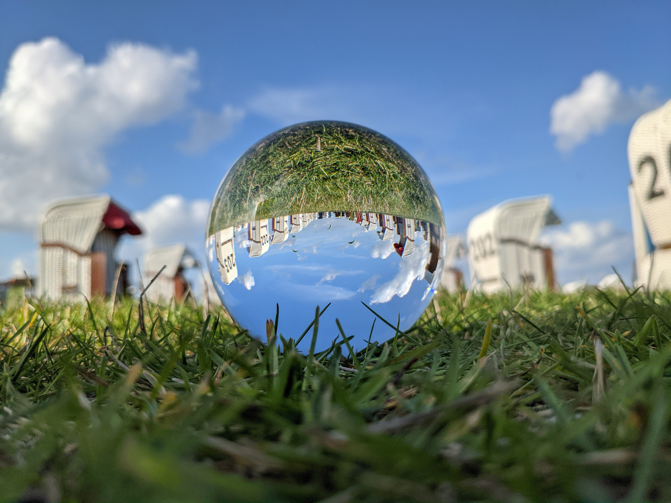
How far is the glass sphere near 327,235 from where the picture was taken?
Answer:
7.7 in
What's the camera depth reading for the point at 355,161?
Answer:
8.0 in
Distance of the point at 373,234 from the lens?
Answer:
7.8 in
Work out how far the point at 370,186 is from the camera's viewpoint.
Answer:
7.9 in
